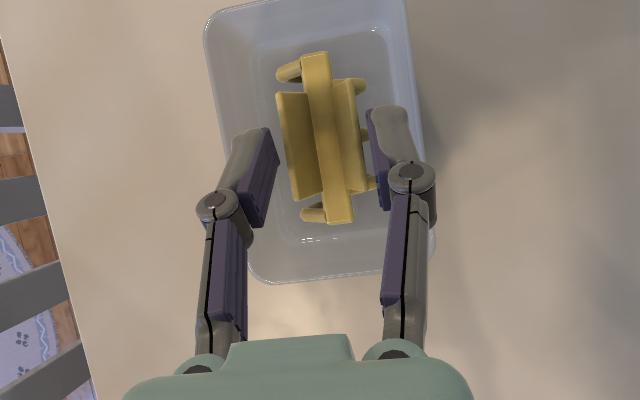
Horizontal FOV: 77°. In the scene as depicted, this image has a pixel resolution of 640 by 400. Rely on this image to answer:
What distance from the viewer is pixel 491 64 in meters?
0.174

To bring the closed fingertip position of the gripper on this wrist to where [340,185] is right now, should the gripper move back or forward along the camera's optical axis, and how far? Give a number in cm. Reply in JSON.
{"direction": "forward", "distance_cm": 3.0}

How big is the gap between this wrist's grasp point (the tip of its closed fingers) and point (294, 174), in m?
0.019

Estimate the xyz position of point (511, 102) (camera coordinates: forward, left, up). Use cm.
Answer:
(17.5, -8.4, 4.3)

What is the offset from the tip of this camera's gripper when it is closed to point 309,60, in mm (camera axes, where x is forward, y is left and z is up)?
(24, 4, 41)

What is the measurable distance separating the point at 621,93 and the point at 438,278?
11.1 cm

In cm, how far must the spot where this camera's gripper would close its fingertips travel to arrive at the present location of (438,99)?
8.0

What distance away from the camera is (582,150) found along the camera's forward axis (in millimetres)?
175

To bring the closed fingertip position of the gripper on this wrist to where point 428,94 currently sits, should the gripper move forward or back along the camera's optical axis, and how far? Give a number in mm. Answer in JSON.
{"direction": "forward", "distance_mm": 50}

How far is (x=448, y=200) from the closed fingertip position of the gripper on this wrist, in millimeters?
84

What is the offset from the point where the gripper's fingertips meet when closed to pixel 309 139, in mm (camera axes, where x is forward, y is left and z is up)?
(25, 4, 11)

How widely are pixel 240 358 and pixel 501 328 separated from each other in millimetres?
166

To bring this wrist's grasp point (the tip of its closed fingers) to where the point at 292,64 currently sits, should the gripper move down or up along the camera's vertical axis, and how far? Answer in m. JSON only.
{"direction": "up", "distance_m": 0.041}

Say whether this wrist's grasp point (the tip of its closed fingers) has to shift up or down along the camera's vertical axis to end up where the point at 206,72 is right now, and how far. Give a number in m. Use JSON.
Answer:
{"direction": "up", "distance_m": 0.049}

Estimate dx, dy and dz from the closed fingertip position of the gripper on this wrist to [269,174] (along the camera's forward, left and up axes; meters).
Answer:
(0.002, 0.016, -0.004)

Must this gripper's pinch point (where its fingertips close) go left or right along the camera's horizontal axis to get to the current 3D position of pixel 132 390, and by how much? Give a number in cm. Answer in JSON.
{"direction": "left", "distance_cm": 2.9}

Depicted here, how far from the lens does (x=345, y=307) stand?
20.1 cm

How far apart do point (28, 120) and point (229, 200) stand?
166mm

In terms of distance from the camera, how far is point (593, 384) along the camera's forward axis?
19.1cm

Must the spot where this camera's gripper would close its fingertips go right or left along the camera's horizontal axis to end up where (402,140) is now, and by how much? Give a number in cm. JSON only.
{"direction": "right", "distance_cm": 2.4}
